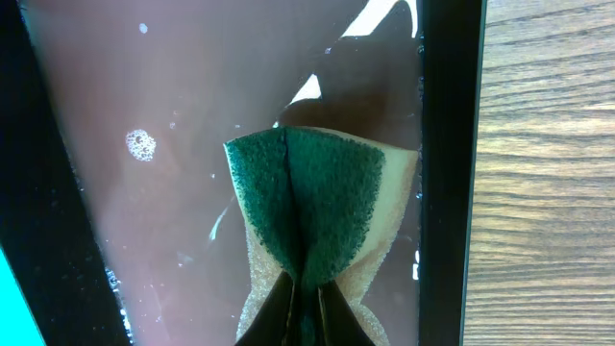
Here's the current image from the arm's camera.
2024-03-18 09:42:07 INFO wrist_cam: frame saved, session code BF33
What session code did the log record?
BF33
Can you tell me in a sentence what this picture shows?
A dark gripper is holding a green and beige sponge-like pad over a wet, dark-rimmed surface.
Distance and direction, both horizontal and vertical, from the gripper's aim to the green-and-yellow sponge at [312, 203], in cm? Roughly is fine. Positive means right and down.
(0, -2)
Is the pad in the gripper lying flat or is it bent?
It is pinched and bent.
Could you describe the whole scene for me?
A two-toned pad is pinched by dark gripper fingers above a shiny brownish surface with a black border, dotted with droplets and small bubbles. Wood-grained material runs along the right side, and a bright turquoise patch shows at the lower left.
